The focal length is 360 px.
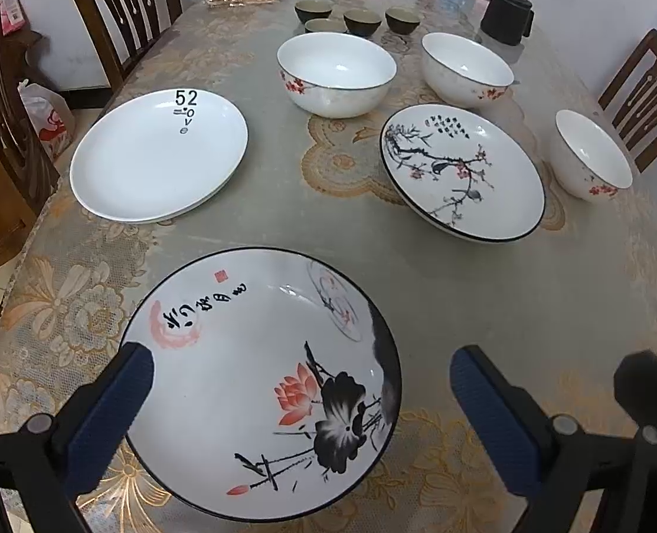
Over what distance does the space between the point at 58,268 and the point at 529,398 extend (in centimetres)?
33.6

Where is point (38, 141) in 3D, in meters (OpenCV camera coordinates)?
(-0.804, -0.339, 0.719)

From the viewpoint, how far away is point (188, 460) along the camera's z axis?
0.191 metres

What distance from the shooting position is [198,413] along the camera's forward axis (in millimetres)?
213

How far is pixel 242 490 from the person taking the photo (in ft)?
0.607

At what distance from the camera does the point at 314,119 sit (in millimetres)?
368

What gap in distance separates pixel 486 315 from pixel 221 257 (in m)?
0.215

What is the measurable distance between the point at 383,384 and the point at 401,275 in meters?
0.099

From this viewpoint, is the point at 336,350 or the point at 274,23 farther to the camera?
the point at 274,23

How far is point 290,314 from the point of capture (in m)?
0.253

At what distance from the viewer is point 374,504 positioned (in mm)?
204

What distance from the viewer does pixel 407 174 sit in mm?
331

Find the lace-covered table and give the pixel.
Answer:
(522, 288)

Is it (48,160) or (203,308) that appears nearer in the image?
(203,308)

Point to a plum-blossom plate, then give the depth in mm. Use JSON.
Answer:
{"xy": [463, 171], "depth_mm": 344}

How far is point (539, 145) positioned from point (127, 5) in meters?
1.047

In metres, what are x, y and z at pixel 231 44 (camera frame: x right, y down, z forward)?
(-0.136, -0.321, 0.438)

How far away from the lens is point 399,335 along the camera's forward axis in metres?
0.265
